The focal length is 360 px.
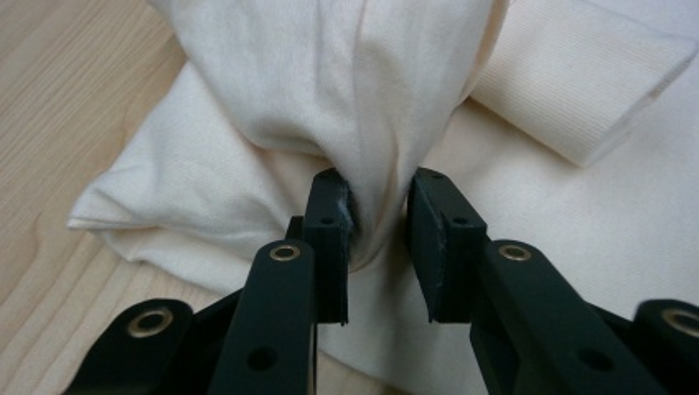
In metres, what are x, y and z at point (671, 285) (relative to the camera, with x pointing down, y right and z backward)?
(0.023, 0.086, -0.094)

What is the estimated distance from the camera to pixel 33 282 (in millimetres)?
126

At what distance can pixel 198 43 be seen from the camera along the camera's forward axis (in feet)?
0.363

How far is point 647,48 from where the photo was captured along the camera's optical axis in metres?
0.103

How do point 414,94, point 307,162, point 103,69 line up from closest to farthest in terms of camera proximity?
point 414,94, point 307,162, point 103,69

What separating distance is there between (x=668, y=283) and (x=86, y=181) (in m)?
0.198

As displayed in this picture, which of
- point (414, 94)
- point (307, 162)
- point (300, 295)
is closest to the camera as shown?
point (300, 295)

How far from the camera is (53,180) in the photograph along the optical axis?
14.5 centimetres

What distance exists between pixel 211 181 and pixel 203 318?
0.048 meters

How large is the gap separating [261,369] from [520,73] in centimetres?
11.1

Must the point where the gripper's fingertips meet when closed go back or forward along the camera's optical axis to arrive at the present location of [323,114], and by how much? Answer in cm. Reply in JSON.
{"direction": "back", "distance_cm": 2.0}

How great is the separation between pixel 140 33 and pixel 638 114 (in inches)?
8.38

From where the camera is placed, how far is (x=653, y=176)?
0.107m

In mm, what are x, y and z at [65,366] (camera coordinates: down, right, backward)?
(53, -89, -111)

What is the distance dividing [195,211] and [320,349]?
53 mm

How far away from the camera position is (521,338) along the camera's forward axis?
5.5 cm

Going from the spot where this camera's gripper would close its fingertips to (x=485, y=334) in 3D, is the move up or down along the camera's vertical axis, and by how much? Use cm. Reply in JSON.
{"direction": "down", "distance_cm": 2.1}

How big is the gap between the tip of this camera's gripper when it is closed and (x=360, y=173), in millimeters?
24

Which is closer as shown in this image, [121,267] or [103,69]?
[121,267]

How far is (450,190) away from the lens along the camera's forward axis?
0.088 metres

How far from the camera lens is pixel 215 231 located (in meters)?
0.104

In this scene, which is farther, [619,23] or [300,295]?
[619,23]

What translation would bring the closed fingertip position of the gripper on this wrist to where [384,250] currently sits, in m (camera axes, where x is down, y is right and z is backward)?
(0.009, 0.000, 0.012)

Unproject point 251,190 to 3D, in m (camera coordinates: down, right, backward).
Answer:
(-0.002, -0.027, -0.102)

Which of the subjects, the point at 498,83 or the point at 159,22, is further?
the point at 159,22

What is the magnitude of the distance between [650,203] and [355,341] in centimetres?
9.5

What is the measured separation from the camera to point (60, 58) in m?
0.182
